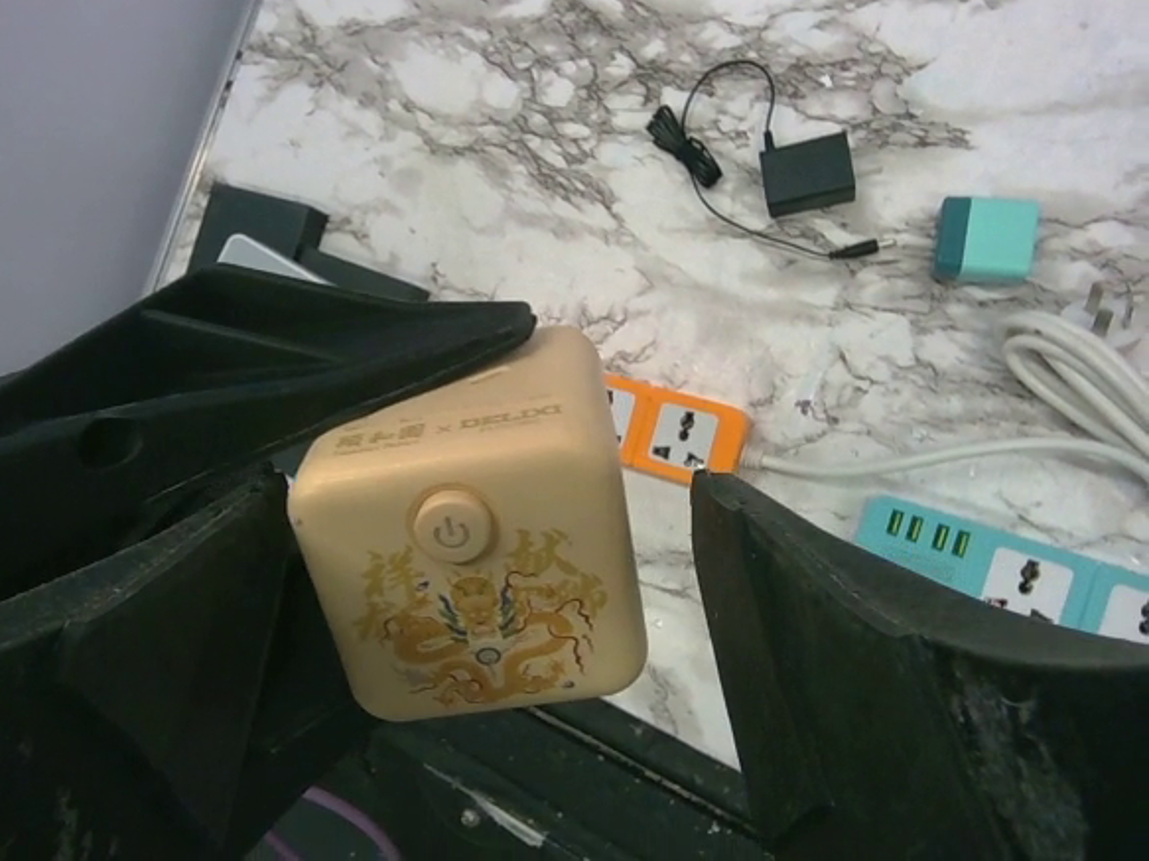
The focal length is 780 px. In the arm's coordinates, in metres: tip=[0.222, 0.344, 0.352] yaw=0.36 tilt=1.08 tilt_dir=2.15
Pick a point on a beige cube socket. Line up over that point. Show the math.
Beige cube socket: pixel (470, 546)
Going straight down, the gripper lands at: (493, 494)
Offset right in the picture ~ 0.008 m (measured in the arm's xy plane; from this camera angle, the point appears left of the landing spot)
Offset up in the picture ~ -0.009 m
Picture right, in the arm's axes = (cos(yaw), sin(yaw)) = (cos(0.36), sin(0.36)) = (0.936, 0.352)
Picture up, in the arm's axes = (-sin(yaw), cos(yaw)) = (-0.352, 0.936)
Move = offset right * picture right + offset up * picture up = 0.008 * (0.936, 0.352) + (-0.009) * (-0.352, 0.936) = (0.011, -0.006) m
New position = tip + move = (0.222, 0.344) + (0.011, -0.006) = (0.233, 0.338) m
Distance to move = sqrt(0.011**2 + (-0.006)**2) = 0.013 m
Already lined up (within 0.02 m)? 0.013 < 0.02, so yes
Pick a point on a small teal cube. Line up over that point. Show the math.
Small teal cube: pixel (986, 237)
Going straight down, the gripper lands at: (493, 494)
Offset right in the picture ~ 0.137 m
Offset up in the picture ~ 0.137 m
Picture right, in the arm's axes = (cos(yaw), sin(yaw)) = (cos(0.36), sin(0.36)) = (0.936, 0.352)
Picture up, in the arm's axes = (-sin(yaw), cos(yaw)) = (-0.352, 0.936)
Move = offset right * picture right + offset up * picture up = 0.137 * (0.936, 0.352) + 0.137 * (-0.352, 0.936) = (0.080, 0.176) m
New position = tip + move = (0.222, 0.344) + (0.080, 0.176) = (0.302, 0.520) m
Distance to move = sqrt(0.080**2 + 0.176**2) = 0.193 m
Already lined up (within 0.02 m)? 0.193 >= 0.02, so no
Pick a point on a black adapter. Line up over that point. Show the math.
Black adapter: pixel (809, 174)
Going straight down, the gripper lands at: (493, 494)
Offset right in the picture ~ 0.054 m
Offset up in the picture ~ 0.188 m
Picture right, in the arm's axes = (cos(yaw), sin(yaw)) = (cos(0.36), sin(0.36)) = (0.936, 0.352)
Picture up, in the arm's axes = (-sin(yaw), cos(yaw)) = (-0.352, 0.936)
Move = offset right * picture right + offset up * picture up = 0.054 * (0.936, 0.352) + 0.188 * (-0.352, 0.936) = (-0.016, 0.195) m
New position = tip + move = (0.222, 0.344) + (-0.016, 0.195) = (0.206, 0.539) m
Distance to move = sqrt((-0.016)**2 + 0.195**2) = 0.196 m
Already lined up (within 0.02 m)? 0.196 >= 0.02, so no
